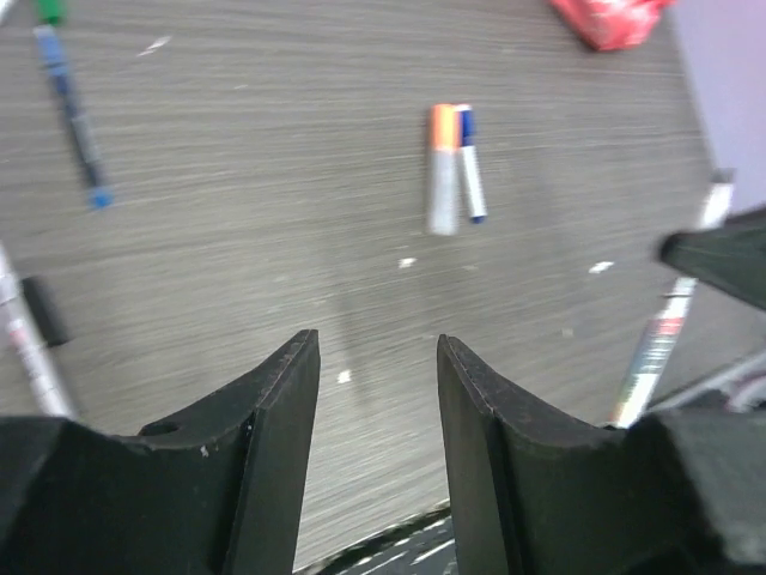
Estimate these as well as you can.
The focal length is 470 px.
Would the blue-ended pen at (x=52, y=53) have to shift left in the image to move horizontally toward the orange-ended pen at (x=445, y=120)?
Answer:
no
To centre the blue-ended pen at (x=52, y=53) in the shot, which way should the camera pan, right or left?
Answer:
left
Relative to the gripper in the camera image, which side does the orange-ended pen at (x=445, y=120) occupy, left or right?
Answer:
right
